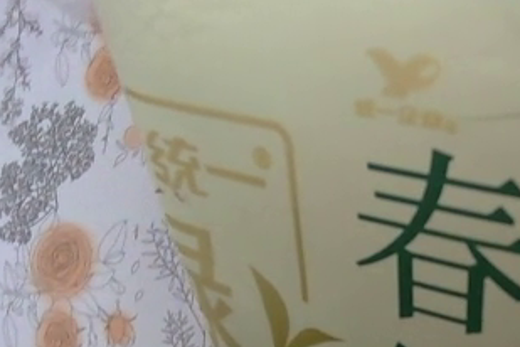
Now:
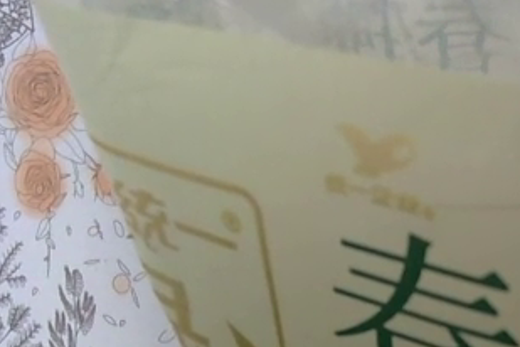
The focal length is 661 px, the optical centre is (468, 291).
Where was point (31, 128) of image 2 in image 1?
[52, 291]
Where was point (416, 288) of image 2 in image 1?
moved
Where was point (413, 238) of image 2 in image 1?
moved
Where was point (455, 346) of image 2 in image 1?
moved
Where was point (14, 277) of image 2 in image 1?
out of view
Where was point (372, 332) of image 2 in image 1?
moved
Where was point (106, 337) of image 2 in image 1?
out of view
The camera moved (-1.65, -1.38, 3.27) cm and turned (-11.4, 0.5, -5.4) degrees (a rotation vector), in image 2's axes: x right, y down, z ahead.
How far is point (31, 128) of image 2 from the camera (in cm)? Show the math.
Match in image 1: (52, 291)
Lens distortion: too large to triangulate
Depth by eye ≈ 31.3 cm
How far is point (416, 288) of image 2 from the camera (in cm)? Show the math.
Match in image 1: it moved, so can't triangulate
Depth by eye ≈ 5.0 cm
